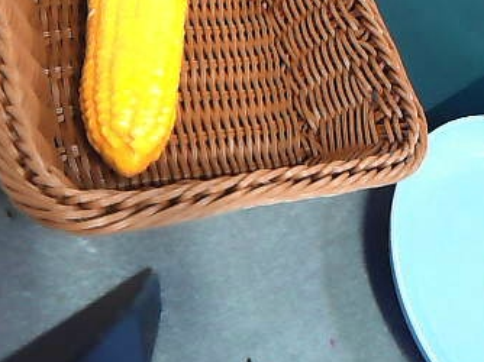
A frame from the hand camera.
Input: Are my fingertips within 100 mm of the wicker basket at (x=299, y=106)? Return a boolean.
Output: False
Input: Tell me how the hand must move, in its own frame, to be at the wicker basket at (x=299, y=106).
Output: Left: 19 mm / down: 50 mm / forward: 249 mm
